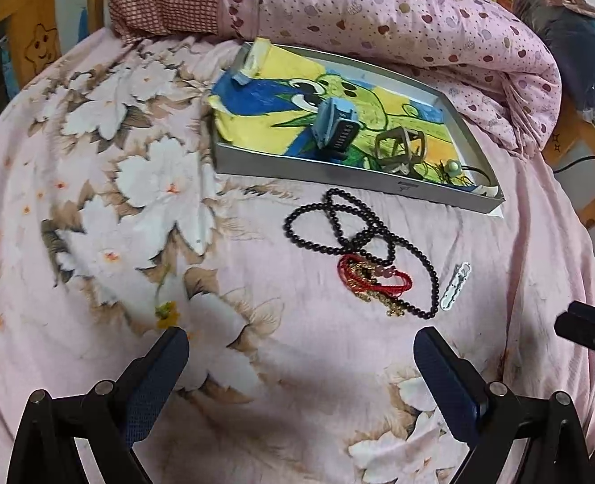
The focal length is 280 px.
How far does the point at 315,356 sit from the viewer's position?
0.170m

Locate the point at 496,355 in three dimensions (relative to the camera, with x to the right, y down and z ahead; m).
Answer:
(0.192, 0.107, 0.196)

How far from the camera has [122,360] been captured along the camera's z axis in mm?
132

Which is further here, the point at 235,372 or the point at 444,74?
the point at 444,74

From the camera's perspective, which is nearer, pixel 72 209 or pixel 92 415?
pixel 92 415

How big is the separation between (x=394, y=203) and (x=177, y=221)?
201 millimetres

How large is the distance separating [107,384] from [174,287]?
0.109m

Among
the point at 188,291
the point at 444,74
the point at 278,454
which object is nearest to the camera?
the point at 278,454

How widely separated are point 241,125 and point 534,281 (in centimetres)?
40.6

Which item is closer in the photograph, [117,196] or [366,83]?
[117,196]

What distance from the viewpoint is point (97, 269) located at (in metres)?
0.158

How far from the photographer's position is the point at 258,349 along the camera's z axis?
0.519ft

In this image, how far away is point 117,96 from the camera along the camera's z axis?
250mm

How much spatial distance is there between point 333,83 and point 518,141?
40.0 cm

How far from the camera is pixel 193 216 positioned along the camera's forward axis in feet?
0.654

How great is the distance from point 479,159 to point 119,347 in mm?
460

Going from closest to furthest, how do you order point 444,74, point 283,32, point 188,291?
point 188,291 → point 283,32 → point 444,74

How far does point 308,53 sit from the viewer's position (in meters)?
0.344

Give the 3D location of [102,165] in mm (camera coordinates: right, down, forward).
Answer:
(-182, -73, 202)

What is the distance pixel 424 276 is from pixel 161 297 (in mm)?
216

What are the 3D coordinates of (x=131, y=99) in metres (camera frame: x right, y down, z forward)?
(-0.198, -0.172, 0.252)

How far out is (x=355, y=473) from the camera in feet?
0.422

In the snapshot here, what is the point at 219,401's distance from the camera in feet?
0.421
